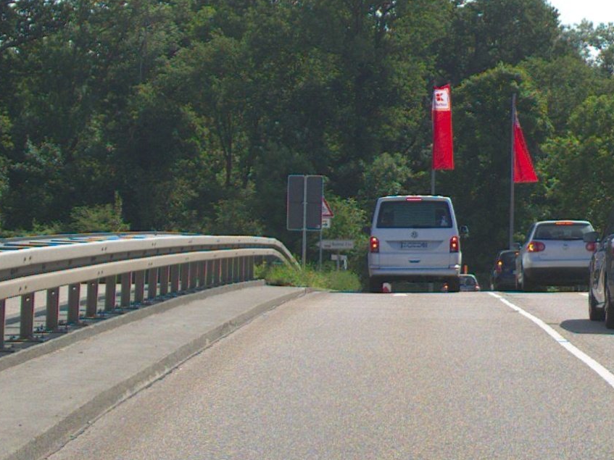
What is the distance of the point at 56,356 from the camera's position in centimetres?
1844

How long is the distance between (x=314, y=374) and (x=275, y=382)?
881 mm

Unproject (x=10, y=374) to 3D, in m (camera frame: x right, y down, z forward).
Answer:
(-1.95, 0.94, 16.46)

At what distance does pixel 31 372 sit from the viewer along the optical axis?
55.1 ft

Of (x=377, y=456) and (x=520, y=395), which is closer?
(x=377, y=456)

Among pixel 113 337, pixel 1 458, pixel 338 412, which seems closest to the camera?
pixel 1 458

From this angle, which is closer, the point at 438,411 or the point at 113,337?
the point at 438,411

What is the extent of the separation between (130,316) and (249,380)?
4.46 m

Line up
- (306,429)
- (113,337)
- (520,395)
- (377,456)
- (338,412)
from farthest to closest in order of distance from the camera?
(113,337) → (520,395) → (338,412) → (306,429) → (377,456)

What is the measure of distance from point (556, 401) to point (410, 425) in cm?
206

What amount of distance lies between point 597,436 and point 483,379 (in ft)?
14.3

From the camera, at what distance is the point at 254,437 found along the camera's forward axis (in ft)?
46.8

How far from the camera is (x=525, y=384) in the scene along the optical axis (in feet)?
61.2

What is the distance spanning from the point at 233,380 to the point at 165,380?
801 mm

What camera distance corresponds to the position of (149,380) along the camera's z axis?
17.1m

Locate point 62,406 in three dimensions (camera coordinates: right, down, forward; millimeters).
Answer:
(-1417, 1022, 14550)

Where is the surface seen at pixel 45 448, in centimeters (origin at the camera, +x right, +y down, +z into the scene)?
(-133, 110, 1271)

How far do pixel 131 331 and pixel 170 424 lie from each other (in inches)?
279

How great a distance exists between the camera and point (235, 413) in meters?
15.8

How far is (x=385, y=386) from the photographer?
1820 cm

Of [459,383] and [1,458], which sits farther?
[459,383]

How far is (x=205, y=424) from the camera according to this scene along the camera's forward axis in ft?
49.6

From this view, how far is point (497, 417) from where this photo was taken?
1578cm
